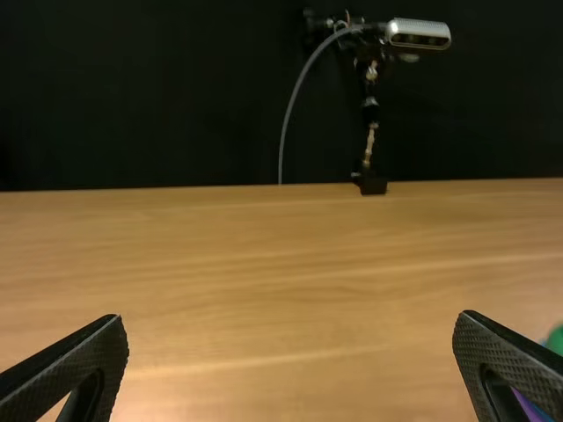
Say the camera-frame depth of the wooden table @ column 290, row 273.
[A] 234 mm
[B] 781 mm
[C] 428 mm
[C]
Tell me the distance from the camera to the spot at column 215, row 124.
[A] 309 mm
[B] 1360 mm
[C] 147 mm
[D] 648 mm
[D]
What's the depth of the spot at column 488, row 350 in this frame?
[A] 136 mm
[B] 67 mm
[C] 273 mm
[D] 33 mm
[B]
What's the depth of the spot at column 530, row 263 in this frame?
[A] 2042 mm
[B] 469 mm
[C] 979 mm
[B]
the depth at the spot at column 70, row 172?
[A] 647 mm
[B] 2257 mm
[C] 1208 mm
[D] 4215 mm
[A]
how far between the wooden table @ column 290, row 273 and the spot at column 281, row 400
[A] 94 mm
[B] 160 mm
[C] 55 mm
[B]
